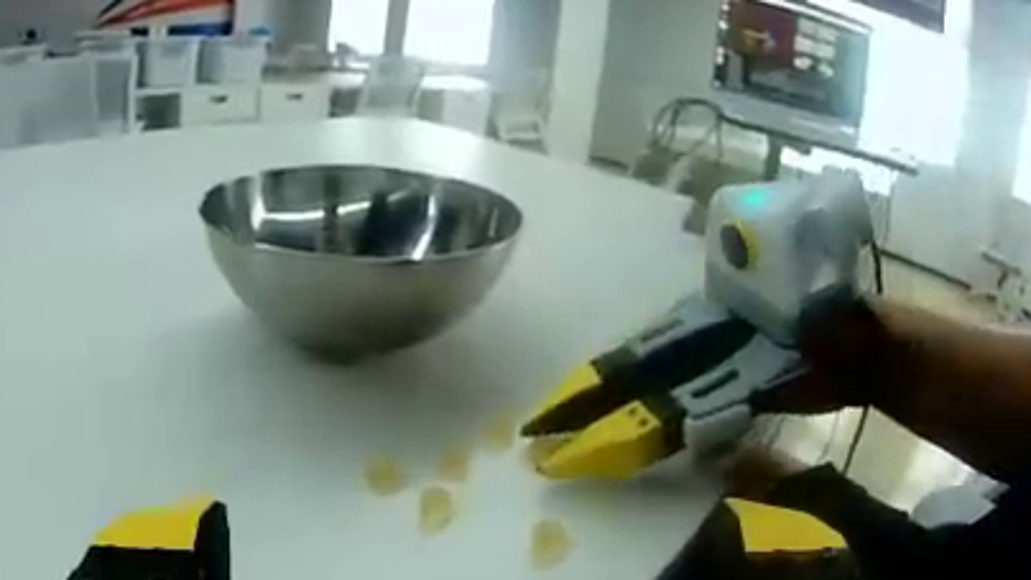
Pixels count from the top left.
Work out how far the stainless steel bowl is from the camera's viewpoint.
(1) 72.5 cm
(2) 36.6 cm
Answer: (2) 36.6 cm
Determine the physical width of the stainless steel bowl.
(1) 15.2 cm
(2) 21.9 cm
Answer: (1) 15.2 cm
